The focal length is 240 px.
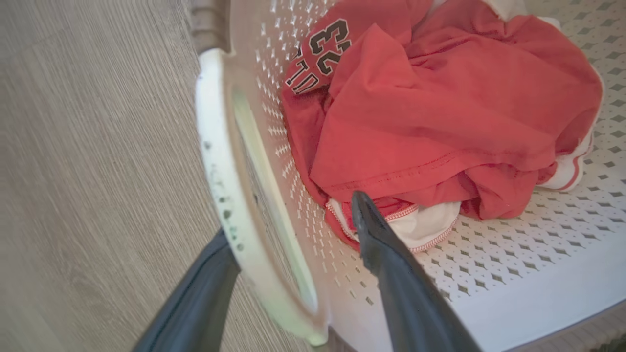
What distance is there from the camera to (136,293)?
0.829 ft

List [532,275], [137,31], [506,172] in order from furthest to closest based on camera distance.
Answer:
[137,31], [506,172], [532,275]

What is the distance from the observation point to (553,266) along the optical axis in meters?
0.144

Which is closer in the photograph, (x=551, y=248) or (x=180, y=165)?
(x=551, y=248)

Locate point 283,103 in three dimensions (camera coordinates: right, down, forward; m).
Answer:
(-0.021, -0.049, 0.180)

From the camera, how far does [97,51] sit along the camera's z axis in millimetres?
222

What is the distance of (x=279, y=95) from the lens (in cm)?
17.6

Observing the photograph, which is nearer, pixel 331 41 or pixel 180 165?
pixel 331 41

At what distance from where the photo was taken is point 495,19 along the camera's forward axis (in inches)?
6.88

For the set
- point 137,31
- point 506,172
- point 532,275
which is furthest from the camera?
point 137,31

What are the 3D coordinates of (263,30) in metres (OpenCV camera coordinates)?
(-0.025, -0.073, 0.126)

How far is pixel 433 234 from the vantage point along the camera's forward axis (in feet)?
0.627

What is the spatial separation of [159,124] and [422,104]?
23.3 centimetres

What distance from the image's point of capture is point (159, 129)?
0.762ft

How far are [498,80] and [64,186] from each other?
1.312 feet

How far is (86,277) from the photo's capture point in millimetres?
247

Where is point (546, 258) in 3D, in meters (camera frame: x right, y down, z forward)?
(0.156, 0.060, 0.150)

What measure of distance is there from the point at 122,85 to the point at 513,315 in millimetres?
350

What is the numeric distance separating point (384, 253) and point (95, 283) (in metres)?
0.327

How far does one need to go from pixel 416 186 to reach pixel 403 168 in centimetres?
1.6

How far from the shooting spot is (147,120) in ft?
0.756

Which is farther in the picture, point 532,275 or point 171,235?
point 171,235

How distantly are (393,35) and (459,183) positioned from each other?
12.0cm
